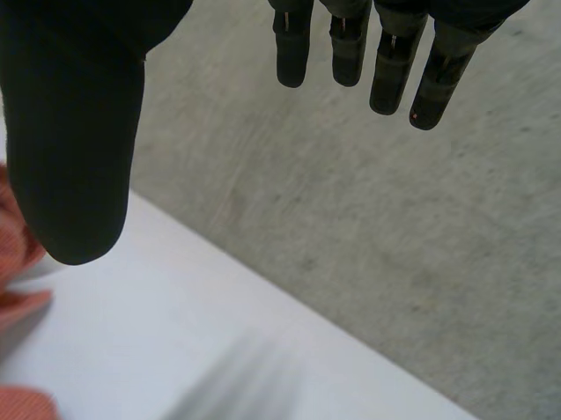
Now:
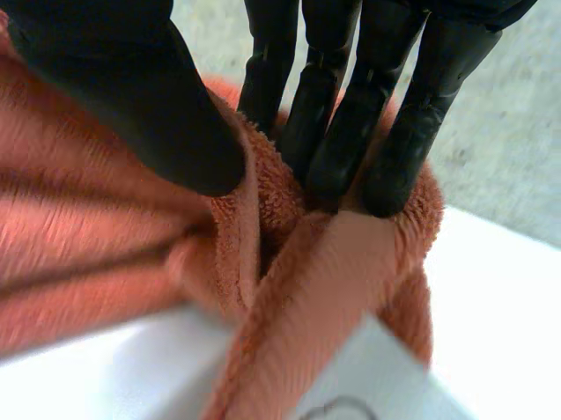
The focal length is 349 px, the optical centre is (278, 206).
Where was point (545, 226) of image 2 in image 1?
[357, 325]
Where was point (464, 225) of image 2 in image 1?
[300, 319]
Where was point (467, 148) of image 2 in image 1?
[313, 259]
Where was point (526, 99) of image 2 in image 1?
[352, 233]
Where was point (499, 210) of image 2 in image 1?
[330, 308]
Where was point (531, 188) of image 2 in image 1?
[351, 296]
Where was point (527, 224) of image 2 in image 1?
[346, 321]
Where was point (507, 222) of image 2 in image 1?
[334, 318]
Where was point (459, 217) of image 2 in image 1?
[300, 311]
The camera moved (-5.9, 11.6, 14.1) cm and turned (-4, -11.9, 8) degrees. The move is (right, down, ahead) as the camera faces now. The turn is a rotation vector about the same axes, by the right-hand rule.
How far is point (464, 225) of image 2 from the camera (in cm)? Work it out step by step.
Match in image 1: (300, 319)
Lens distortion: small
Corrected for the turn = (300, 319) rotated by (4, 11.9, -8) degrees = (388, 287)
Shift in x = 388 − 464 = -76 px
Pixels from centre = 388 − 278 = 110 px
Depth = (focal length × move right − pixels from centre × move ahead) ÷ shift = (349 × (-5.9) − 110 × 14.1) ÷ (-76) = (-2059.1 − 1551) ÷ (-76) = -3610.1 ÷ (-76) = 47.5 cm
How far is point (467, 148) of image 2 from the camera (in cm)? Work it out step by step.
Match in image 1: (313, 259)
Lens distortion: small
Corrected for the turn = (313, 259) rotated by (4, 11.9, -8) degrees = (394, 225)
Shift in y = 225 − 148 = 77 px
Pixels from centre = 225 − 206 = 19 px
Depth = (focal length × move down − pixels from centre × move ahead) ÷ shift = (349 × 11.6 − 19 × 14.1) ÷ 77 = (4048.4 − 267.9) ÷ 77 = 3780.5 ÷ 77 = 49.1 cm
